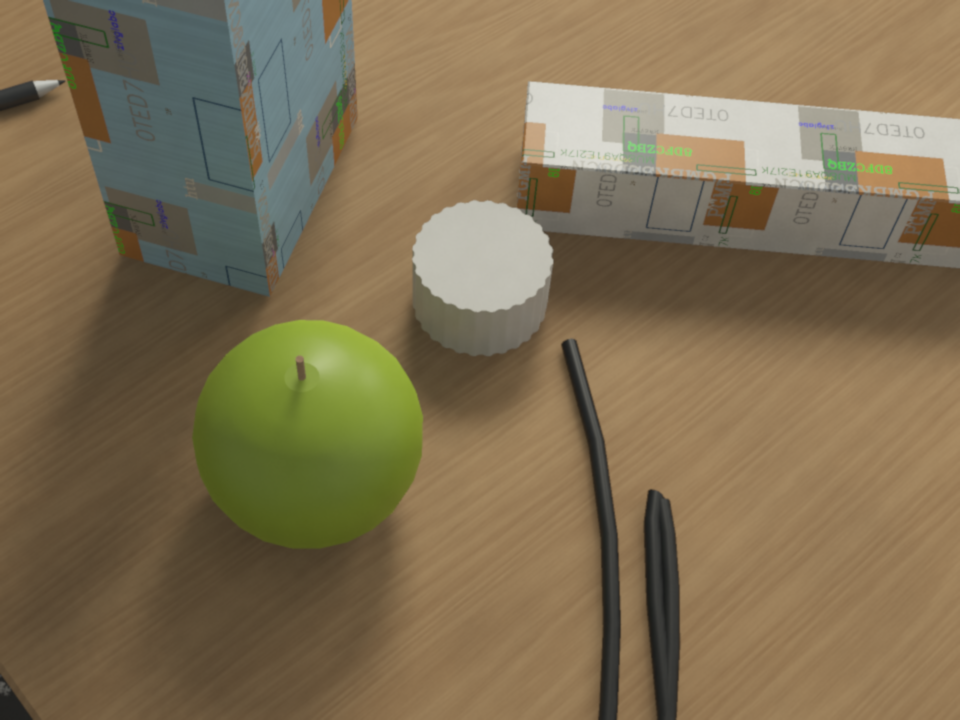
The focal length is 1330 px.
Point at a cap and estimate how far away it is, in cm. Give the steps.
Location: (481, 277)
Edge pixels: (483, 202), (483, 354)
Size in the image = 354 − 202 = 152 px
Actual size ≈ 5.7 cm
Distance = focal length × actual size / size in the image = 1330 × 5.7 / 152 = 49.9 cm
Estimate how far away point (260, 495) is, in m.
0.403
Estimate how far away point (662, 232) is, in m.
0.522
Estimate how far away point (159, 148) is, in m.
0.450
